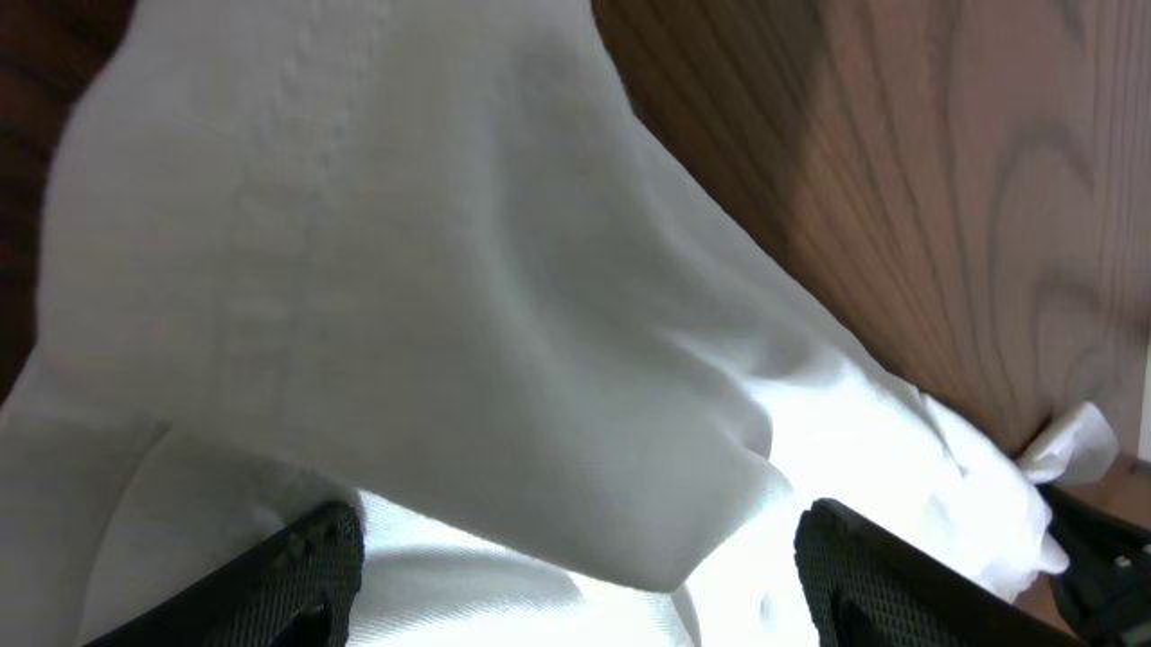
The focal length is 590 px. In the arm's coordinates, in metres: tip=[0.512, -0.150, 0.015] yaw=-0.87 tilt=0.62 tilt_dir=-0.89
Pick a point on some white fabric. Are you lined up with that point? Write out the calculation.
White fabric: pixel (414, 290)
Where the gripper would land, going straight down: (521, 474)
Error right in the picture ≈ -0.015 m
Error up in the picture ≈ 0.039 m
Picture right, in the arm's axes = (cos(yaw), sin(yaw)) = (cos(-0.87), sin(-0.87)) = (0.645, -0.764)
Picture up, in the arm's axes = (-sin(yaw), cos(yaw)) = (0.764, 0.645)
Move = error right × picture right + error up × picture up = -0.015 × (0.645, -0.764) + 0.039 × (0.764, 0.645) = (0.020, 0.037) m
Goal = tip + move = (0.512, -0.150) + (0.020, 0.037) = (0.532, -0.113) m
Distance to move = √(0.020² + 0.037²) = 0.042 m
Lined up (within 0.02 m)? 0.042 ≥ 0.02, so no
